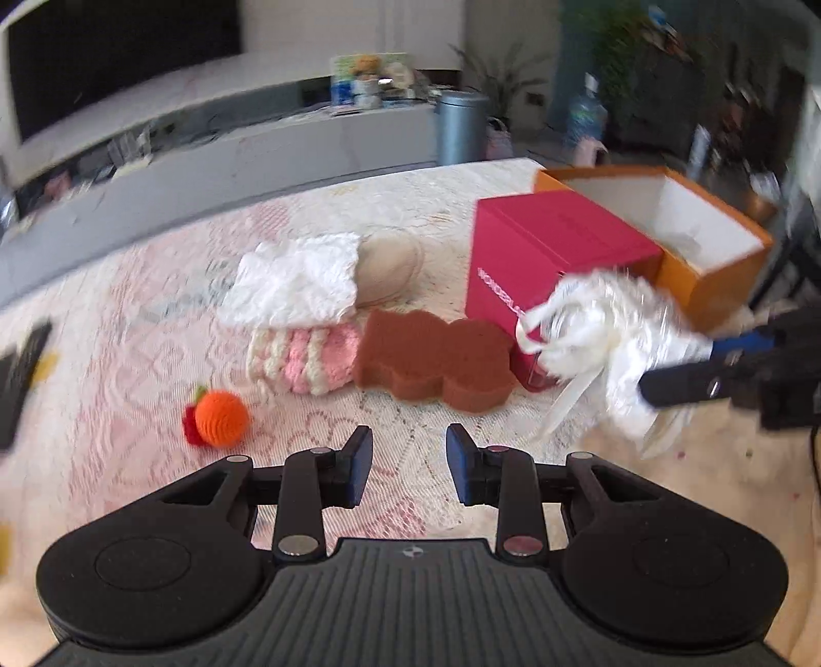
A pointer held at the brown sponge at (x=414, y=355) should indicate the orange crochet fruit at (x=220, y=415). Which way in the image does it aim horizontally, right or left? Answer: left
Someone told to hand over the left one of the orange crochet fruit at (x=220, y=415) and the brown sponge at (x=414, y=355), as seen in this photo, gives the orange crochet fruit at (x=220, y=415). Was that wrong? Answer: no
